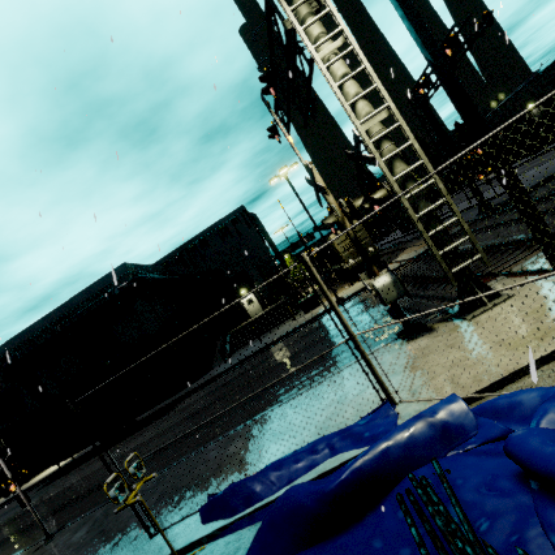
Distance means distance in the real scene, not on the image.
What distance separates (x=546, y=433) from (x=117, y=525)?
923 centimetres

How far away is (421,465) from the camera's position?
5.16m

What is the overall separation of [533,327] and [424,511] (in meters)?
4.37

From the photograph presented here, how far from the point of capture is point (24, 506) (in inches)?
441

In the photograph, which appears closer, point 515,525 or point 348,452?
point 515,525

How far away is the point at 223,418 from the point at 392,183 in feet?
33.3

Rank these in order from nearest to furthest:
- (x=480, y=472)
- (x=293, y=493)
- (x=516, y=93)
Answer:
1. (x=480, y=472)
2. (x=293, y=493)
3. (x=516, y=93)

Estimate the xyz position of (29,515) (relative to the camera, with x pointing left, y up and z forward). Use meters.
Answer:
(12.22, -11.71, 18.37)

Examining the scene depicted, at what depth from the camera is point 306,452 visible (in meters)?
6.92

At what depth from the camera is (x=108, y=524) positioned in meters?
9.56

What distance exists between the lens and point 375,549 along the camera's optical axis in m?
4.28

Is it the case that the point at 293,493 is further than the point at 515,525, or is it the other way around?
the point at 293,493

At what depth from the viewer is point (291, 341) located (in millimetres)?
24136

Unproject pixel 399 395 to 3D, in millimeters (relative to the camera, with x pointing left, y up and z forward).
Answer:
(-2183, -2186, 7657)

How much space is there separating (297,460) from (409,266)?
1987 cm

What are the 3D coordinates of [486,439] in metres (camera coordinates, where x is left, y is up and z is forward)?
(-2.48, -1.97, 5.08)

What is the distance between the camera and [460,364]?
7550 millimetres

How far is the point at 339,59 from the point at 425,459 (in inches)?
325

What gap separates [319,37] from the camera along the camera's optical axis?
9922 millimetres

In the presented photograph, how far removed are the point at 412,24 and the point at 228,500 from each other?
8.17 m

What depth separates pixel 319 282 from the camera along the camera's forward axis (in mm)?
7335

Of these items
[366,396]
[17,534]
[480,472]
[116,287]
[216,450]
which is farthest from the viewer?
[116,287]

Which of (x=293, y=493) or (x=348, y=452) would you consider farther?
(x=348, y=452)
